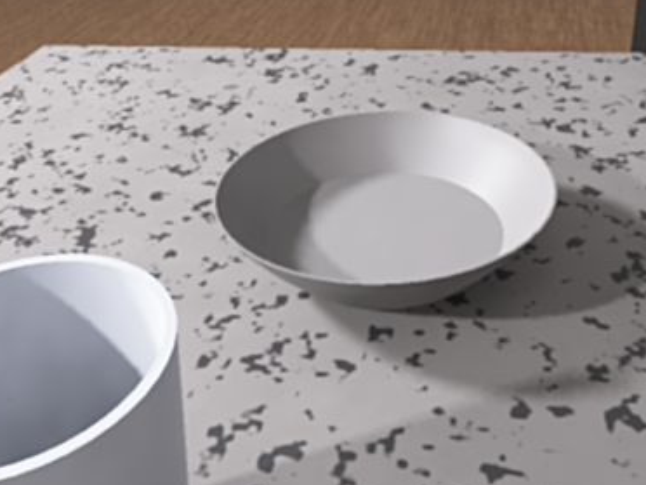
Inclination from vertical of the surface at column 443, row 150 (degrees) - 39 deg
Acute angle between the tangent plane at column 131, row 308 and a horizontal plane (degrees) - 85 deg
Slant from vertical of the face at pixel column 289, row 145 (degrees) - 34 deg
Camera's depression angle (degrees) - 34 deg
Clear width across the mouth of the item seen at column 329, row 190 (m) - 0.138 meters
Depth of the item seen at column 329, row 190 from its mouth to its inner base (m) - 0.024 meters
